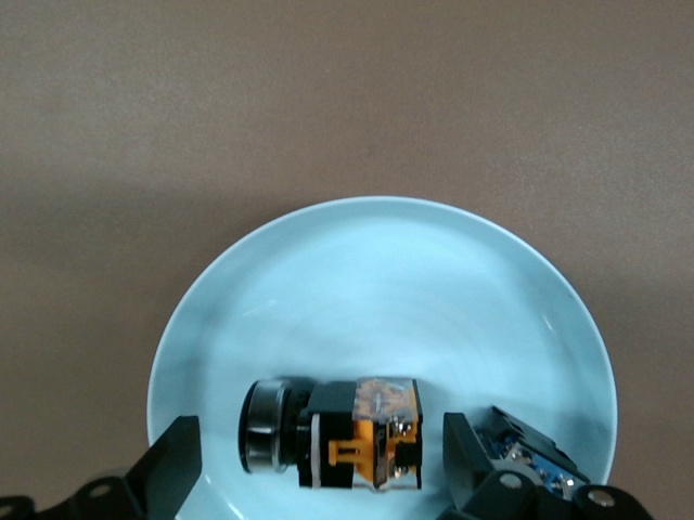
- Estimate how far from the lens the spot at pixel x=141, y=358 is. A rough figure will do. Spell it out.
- One hundred eighty-three millimetres
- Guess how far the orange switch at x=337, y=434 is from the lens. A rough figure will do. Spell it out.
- One hundred forty-seven millimetres
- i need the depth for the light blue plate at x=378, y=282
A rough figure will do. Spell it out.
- One hundred seventy-two millimetres
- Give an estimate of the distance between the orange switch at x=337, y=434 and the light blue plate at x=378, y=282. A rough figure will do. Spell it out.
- Sixty millimetres
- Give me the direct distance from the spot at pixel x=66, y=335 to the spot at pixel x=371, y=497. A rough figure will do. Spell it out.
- One hundred fifty-two millimetres
